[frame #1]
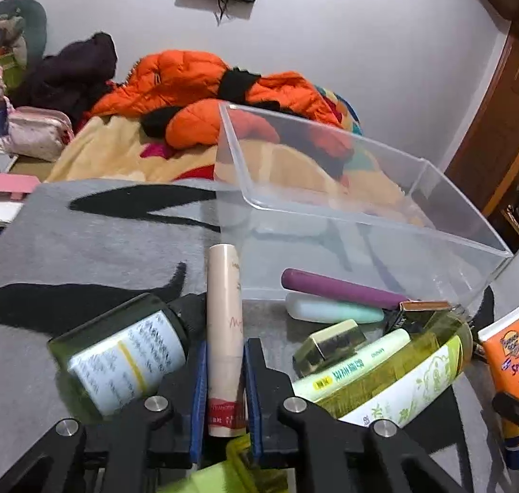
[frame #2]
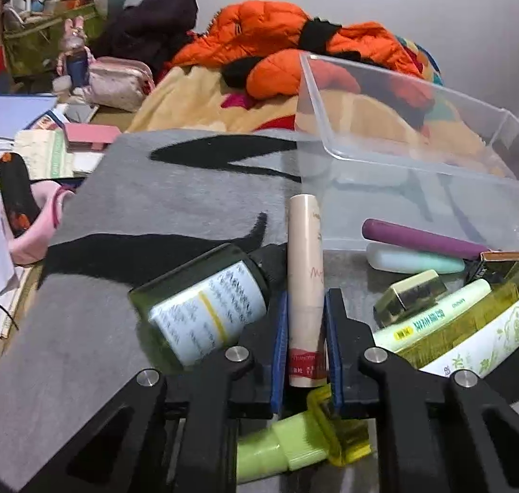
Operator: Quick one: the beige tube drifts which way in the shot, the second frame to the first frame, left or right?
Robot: left
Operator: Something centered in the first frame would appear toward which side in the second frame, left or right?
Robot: right
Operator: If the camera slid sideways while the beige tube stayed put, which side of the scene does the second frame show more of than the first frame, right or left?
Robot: left
